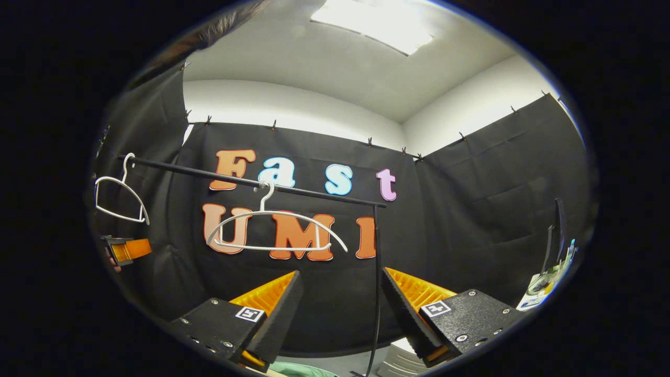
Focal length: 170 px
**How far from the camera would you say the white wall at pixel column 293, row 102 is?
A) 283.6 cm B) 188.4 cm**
B) 188.4 cm

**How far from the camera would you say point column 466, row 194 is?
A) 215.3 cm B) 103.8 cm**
B) 103.8 cm

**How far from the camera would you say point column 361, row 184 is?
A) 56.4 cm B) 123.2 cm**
B) 123.2 cm

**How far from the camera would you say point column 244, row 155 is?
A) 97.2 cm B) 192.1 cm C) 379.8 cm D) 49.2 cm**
A) 97.2 cm

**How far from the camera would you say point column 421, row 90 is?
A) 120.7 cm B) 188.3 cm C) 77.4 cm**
B) 188.3 cm

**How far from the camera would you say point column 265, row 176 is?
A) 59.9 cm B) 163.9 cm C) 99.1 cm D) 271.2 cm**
C) 99.1 cm

